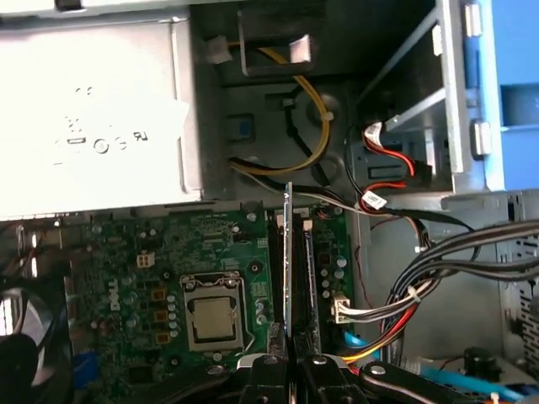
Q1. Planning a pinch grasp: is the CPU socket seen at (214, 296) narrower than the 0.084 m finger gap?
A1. Yes

